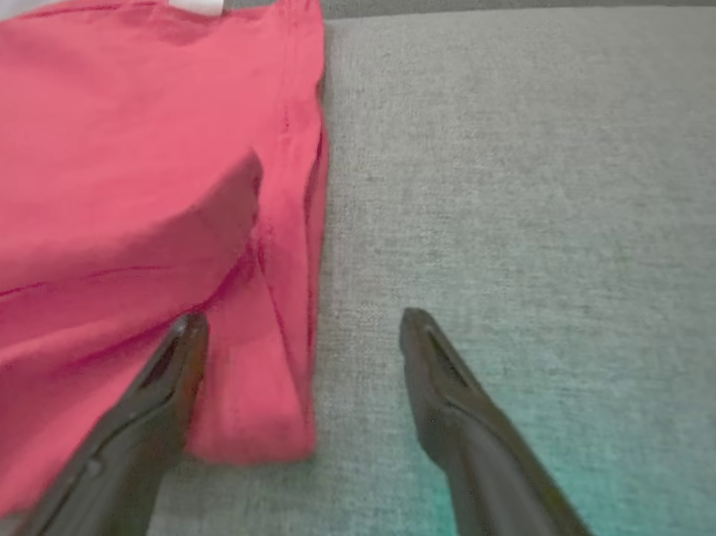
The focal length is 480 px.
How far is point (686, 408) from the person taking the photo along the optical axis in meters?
0.106

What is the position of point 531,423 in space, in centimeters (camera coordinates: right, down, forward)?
(3.6, 3.3, 10.4)

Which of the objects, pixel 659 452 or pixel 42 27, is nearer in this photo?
pixel 659 452

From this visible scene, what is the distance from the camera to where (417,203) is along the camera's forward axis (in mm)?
142

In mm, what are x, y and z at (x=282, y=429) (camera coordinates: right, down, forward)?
(-15, 32, 92)

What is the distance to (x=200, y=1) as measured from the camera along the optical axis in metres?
0.223

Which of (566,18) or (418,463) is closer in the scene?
(418,463)

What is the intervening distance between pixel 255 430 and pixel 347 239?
0.201 ft

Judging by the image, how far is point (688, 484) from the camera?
9.7cm

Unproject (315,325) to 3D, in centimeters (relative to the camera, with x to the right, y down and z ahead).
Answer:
(-1.1, 1.4, 11.7)

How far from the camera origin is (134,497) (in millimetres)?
65

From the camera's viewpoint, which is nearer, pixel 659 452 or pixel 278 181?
pixel 659 452

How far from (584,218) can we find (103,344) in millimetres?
128

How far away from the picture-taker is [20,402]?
97 millimetres

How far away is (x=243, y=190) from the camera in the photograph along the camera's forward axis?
10.3cm

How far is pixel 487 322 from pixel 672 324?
0.042 m

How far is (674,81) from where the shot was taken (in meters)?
0.183

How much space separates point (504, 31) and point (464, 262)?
0.454ft

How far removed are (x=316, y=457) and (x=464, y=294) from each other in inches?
2.11

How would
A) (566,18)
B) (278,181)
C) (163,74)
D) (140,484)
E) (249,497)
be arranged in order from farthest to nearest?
(566,18), (163,74), (278,181), (249,497), (140,484)

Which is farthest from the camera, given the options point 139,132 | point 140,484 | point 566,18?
point 566,18

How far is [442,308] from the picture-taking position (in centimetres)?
12.0

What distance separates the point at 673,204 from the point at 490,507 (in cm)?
11.3
